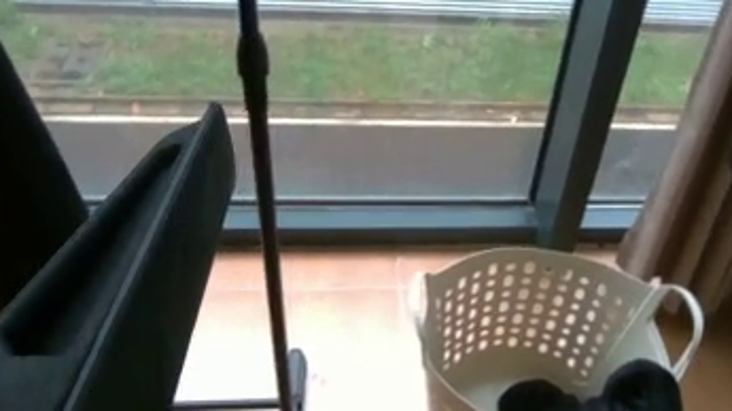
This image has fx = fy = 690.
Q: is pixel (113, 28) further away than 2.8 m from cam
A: no
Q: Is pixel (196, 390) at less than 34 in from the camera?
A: no
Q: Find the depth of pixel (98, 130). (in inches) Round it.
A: 60 in
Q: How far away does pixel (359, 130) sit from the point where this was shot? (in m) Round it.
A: 1.60 m
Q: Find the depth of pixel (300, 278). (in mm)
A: 1558 mm
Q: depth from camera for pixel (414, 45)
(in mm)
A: 1449 mm
